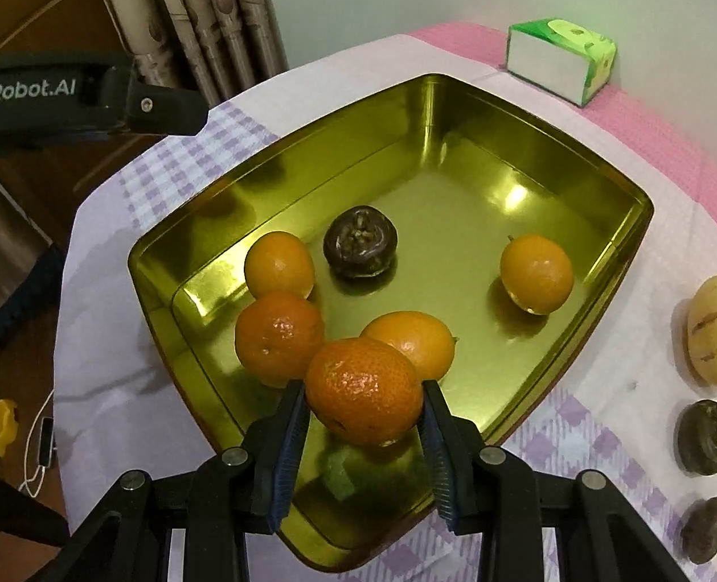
Prompt: Estimate the distance from the camera to the green tissue box seen at <563, 60>. Give it in cm. Number only.
Response: 23.0

Prompt: Camera-to-gold metal tray seen at <563, 364> range in cm? Number only.
Response: 9.9

Prompt: is the dark brown fruit seen at <361, 248> further away than 7 cm from cam
True or false?
Response: True

Prompt: how far is the green tissue box seen at <563, 60> from the dark brown fruit seen at <361, 248> in real life
Give it in cm. Number only.
Response: 27.8

